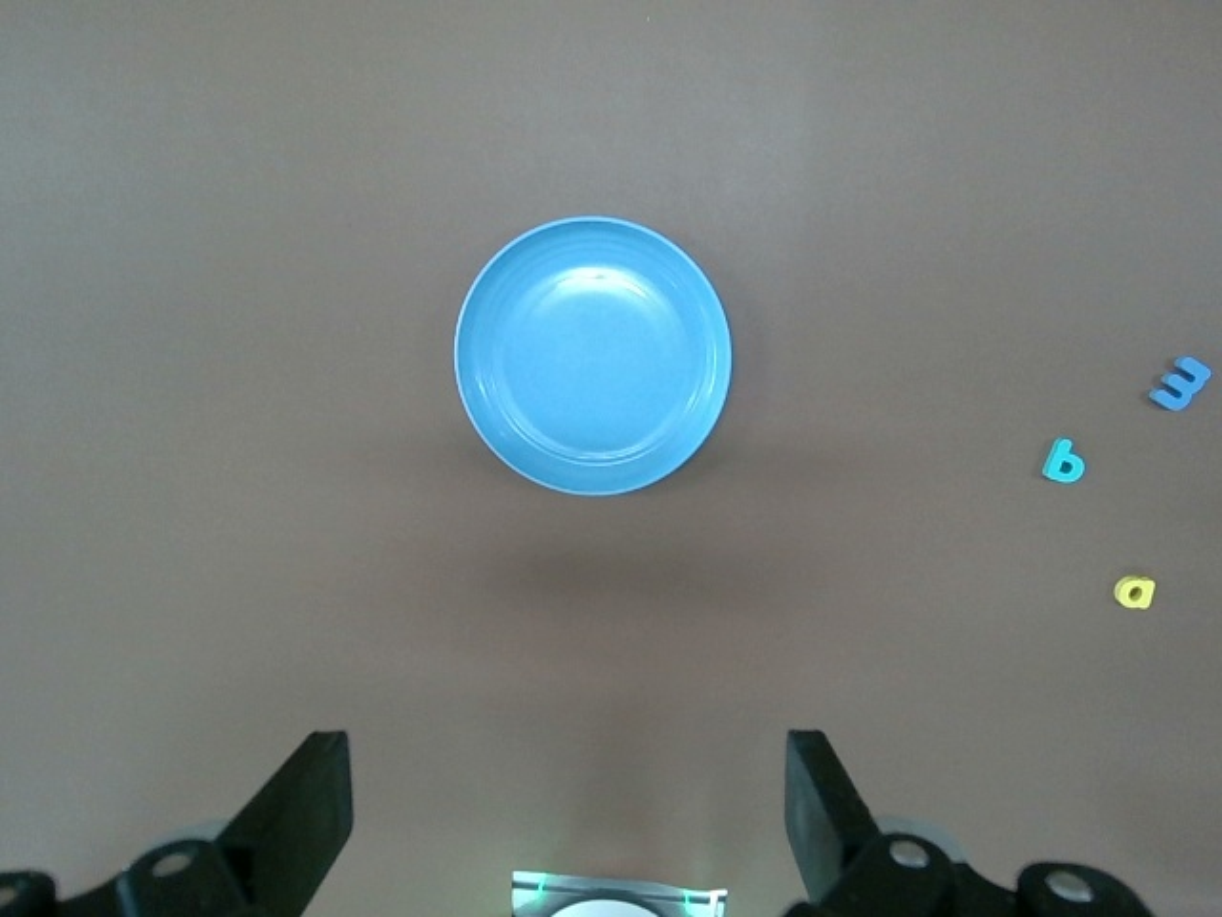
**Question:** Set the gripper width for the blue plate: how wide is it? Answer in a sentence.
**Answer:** My estimate is 196 millimeters.

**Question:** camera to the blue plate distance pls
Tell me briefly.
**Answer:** Approximately 539 millimeters.

